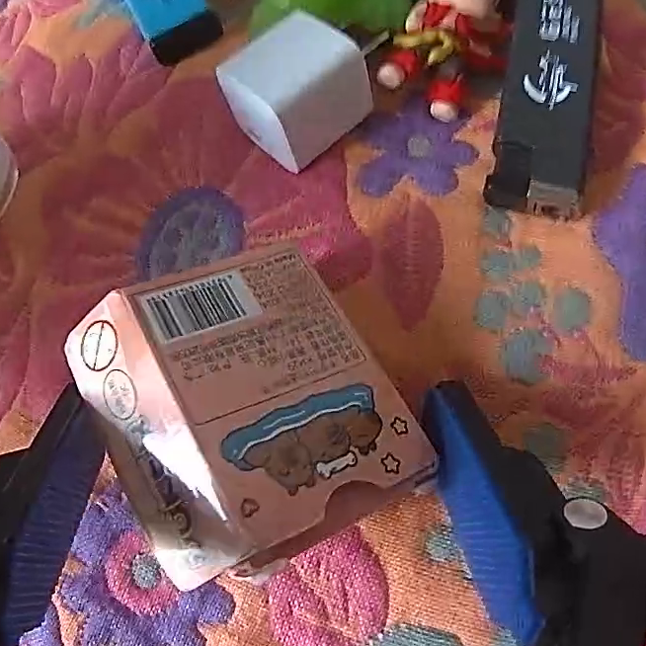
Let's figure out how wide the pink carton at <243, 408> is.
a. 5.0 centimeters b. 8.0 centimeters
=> a.
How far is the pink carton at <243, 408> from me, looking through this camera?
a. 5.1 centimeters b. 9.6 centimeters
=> b.
